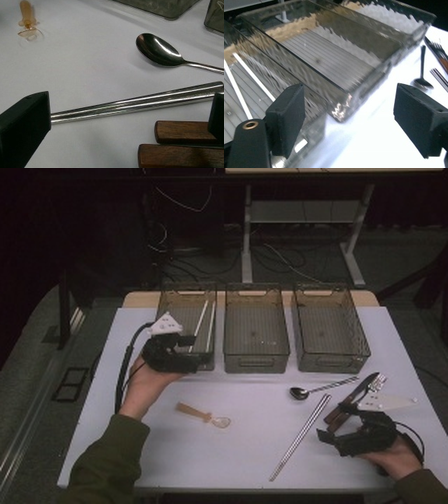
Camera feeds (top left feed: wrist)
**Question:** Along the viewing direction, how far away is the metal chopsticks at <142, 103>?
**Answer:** 143 mm.

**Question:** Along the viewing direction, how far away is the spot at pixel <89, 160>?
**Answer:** 123 mm.

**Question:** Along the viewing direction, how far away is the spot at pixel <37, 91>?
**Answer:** 179 mm.

